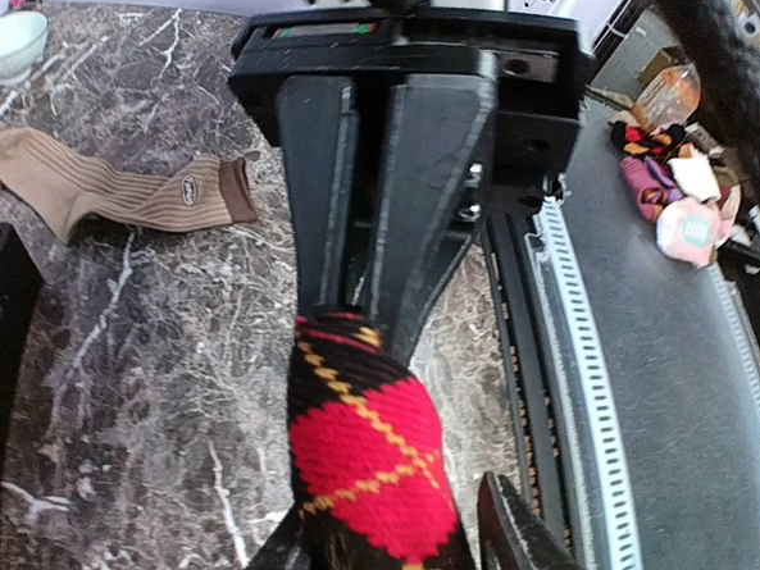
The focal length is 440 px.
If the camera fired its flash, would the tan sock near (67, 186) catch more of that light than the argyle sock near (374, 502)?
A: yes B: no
B
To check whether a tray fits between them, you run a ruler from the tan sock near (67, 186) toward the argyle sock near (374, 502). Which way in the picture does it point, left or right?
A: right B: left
A
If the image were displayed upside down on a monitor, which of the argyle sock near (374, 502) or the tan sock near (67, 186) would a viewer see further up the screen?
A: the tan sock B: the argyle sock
B
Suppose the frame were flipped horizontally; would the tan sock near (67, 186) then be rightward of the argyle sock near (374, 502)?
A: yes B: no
A
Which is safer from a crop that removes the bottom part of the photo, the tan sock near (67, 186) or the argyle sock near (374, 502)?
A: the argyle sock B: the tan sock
B
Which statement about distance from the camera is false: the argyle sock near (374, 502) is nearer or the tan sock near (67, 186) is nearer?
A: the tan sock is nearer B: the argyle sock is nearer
A
